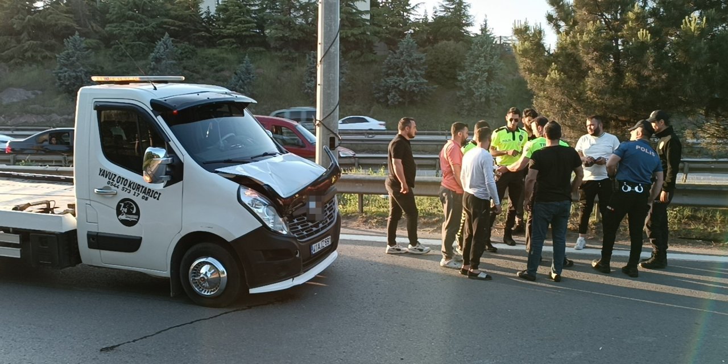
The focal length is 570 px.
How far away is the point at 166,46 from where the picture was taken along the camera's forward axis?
38.8 m

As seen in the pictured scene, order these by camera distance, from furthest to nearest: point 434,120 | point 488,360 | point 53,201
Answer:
1. point 434,120
2. point 53,201
3. point 488,360

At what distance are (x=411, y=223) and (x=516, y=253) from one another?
1.44 m

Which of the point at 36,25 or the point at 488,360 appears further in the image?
the point at 36,25

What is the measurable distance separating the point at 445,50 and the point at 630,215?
34.4 meters

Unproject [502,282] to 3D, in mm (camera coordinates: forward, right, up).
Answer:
(6191, 1509, -1094)

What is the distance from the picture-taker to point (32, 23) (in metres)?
41.8

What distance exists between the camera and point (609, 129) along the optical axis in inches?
383

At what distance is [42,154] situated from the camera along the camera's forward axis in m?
20.1

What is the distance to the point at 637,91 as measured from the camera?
8977mm

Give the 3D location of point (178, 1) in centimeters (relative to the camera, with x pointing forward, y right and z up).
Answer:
(4084, -1331, 1298)

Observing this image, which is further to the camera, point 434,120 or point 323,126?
point 434,120

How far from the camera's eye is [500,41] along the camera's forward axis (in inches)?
1655

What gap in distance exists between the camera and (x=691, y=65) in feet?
27.3

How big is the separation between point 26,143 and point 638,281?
21.1 meters

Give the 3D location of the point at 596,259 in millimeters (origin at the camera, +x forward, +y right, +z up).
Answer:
(7133, 2916, -967)

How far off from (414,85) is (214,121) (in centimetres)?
3317

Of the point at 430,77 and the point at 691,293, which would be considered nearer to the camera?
the point at 691,293

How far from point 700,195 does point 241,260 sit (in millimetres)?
6838

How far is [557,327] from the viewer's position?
490 cm

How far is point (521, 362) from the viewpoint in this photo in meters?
4.20

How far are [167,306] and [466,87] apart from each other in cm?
3440

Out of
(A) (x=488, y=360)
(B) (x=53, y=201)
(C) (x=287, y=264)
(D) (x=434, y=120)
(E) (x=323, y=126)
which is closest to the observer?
(A) (x=488, y=360)
